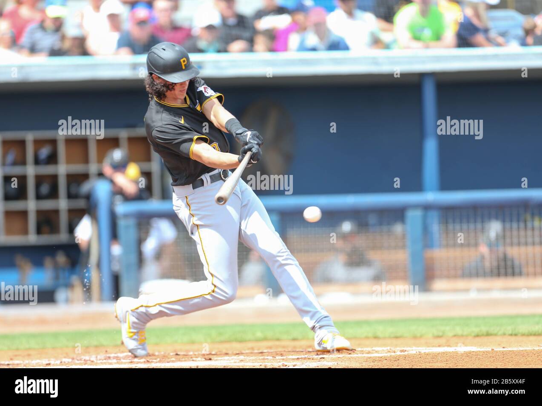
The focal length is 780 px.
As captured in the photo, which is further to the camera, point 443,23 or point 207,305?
point 443,23

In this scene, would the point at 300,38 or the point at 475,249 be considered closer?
the point at 475,249

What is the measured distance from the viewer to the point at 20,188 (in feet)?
41.4

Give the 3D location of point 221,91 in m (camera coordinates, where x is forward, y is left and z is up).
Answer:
(13.01, 0.83, 1.86)

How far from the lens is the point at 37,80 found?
11448 millimetres

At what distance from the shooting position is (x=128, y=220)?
9443 mm

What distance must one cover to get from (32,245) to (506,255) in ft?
24.6

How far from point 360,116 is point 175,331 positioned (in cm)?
598

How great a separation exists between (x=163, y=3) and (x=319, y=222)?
439cm

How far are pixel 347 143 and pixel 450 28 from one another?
2576mm

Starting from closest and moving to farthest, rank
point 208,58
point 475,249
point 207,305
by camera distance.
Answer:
point 207,305 → point 475,249 → point 208,58

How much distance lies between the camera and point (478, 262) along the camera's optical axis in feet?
29.4

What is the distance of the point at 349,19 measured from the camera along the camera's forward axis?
449 inches

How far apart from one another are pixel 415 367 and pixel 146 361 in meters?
1.84

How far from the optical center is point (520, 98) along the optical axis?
1279 cm

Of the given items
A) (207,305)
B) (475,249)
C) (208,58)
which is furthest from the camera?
(208,58)

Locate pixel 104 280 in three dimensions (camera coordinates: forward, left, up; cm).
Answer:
(954, 204, -96)

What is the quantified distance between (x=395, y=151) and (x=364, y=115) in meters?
0.80

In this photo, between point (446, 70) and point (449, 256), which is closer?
point (449, 256)

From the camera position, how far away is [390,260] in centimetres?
912

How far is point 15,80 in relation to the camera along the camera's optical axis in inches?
451

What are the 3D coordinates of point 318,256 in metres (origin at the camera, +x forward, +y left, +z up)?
(9.01, -0.55, -0.62)

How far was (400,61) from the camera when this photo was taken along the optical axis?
37.5 ft
